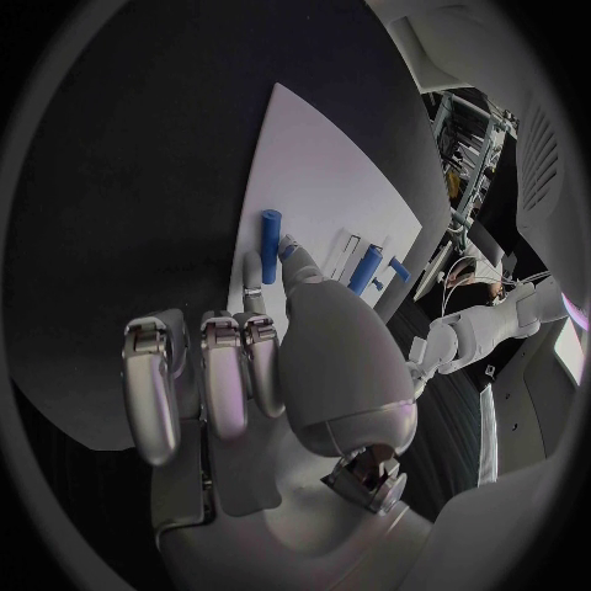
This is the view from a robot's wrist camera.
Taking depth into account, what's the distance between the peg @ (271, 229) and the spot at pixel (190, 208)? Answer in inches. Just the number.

2

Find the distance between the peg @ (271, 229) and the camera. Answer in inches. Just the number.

4

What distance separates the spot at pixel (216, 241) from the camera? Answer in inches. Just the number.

4

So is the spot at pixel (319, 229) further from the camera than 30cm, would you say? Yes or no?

No

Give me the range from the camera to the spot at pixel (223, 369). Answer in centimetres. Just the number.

6

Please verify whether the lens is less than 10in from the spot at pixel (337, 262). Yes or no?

Yes

